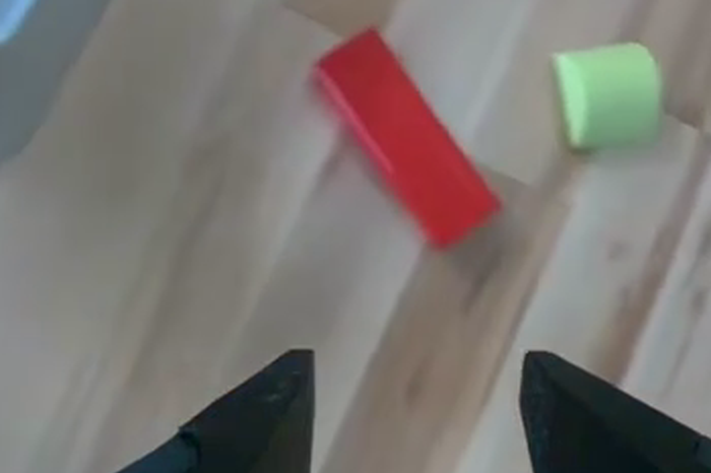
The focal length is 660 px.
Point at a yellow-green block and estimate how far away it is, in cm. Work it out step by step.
Pixel: (612, 80)
Opposite edges: (604, 46), (619, 145)
Span in the image = sqrt((619 - 604)^2 + (145 - 46)^2) = 100 px
Real span ≈ 3.5 cm
Depth = focal length * real span / span in the image = 660 * 3.5 / 100 = 23.1 cm
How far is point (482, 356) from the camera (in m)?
0.23
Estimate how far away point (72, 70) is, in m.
0.22
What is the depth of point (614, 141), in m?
0.24
